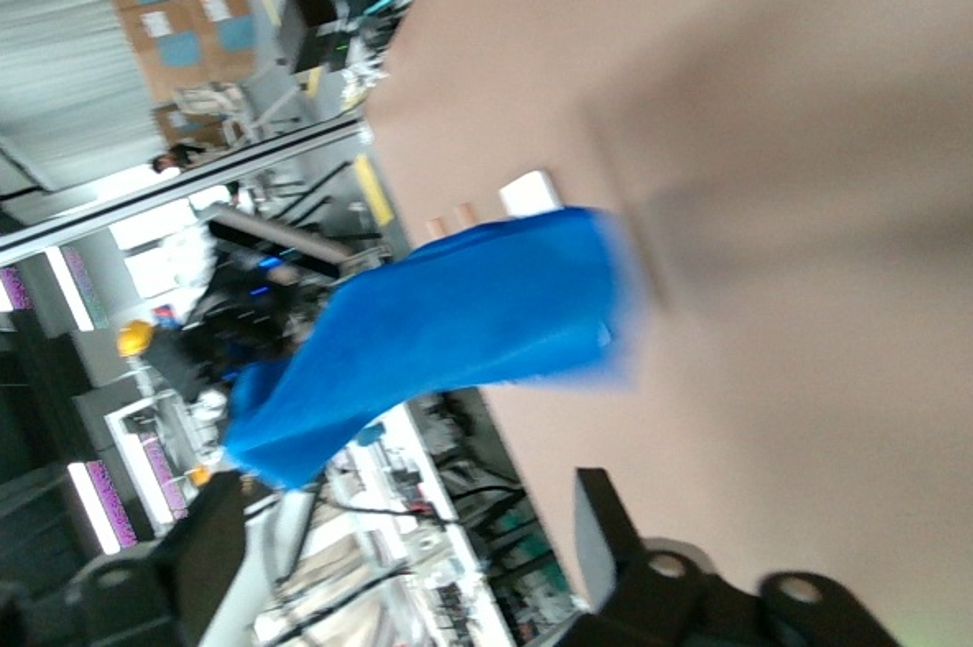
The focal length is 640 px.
- What's the planar correction from the current tool axis to the towel at <431, 335> (centimetres)? Answer in a sentence.
- To point right at the towel at <431, 335>, I need to shift 0.3 centimeters right and 0.9 centimeters up.
- What's the remaining forward stroke to the towel at <431, 335> (centimetres)? Answer in a sentence.
- Measured along the approach axis, the fingertips are short of the towel at <431, 335> by 12.8 centimeters.
